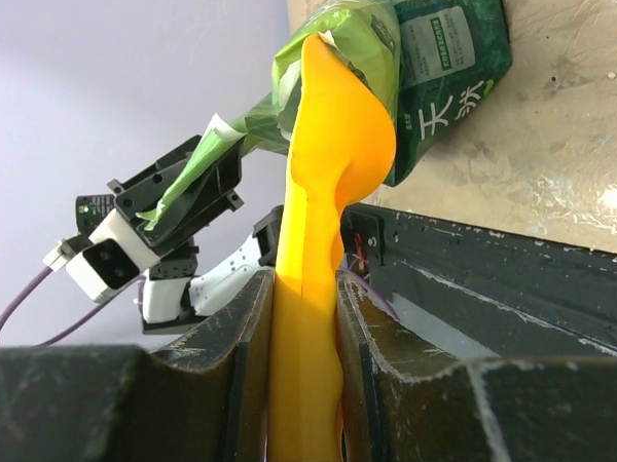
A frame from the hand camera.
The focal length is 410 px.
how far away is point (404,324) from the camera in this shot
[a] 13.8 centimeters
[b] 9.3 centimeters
b
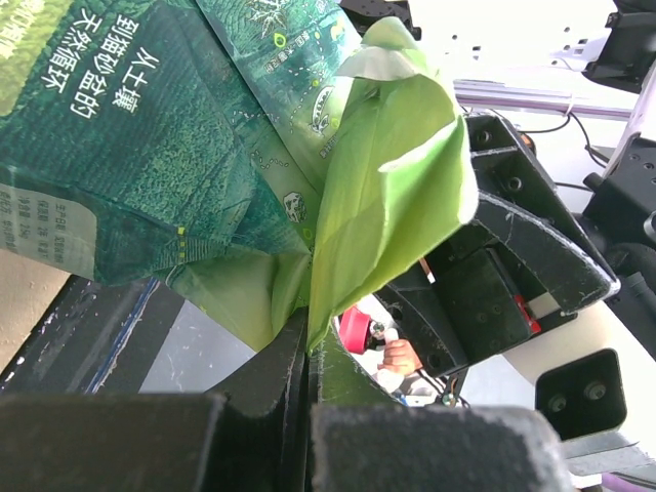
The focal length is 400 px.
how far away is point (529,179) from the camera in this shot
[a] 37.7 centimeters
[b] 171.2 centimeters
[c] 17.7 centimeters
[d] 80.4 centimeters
c
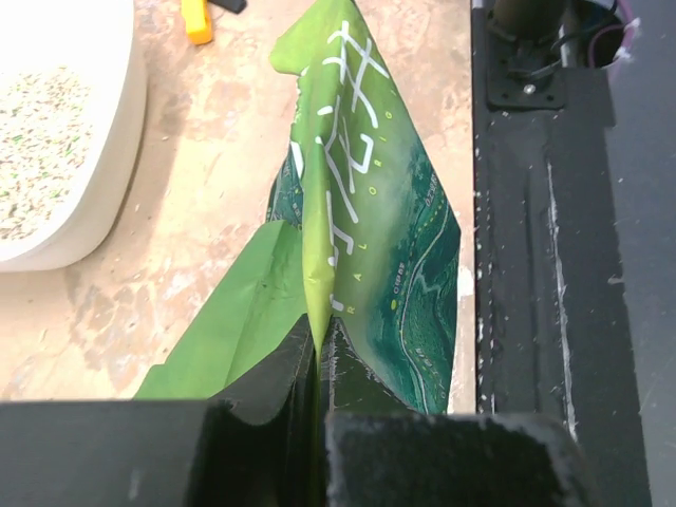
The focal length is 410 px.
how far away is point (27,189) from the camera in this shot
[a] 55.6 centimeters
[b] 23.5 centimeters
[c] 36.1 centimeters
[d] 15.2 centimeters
c
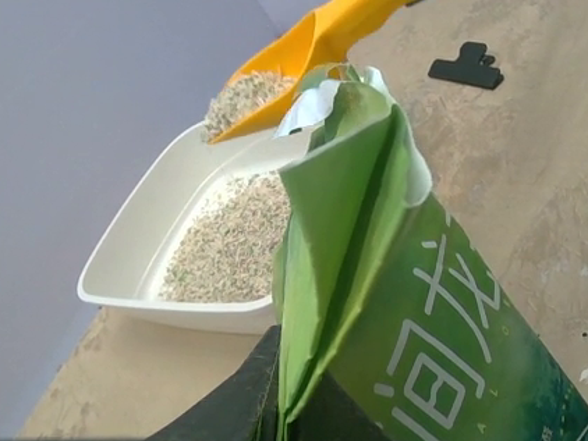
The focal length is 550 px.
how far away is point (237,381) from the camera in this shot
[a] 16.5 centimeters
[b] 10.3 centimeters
b
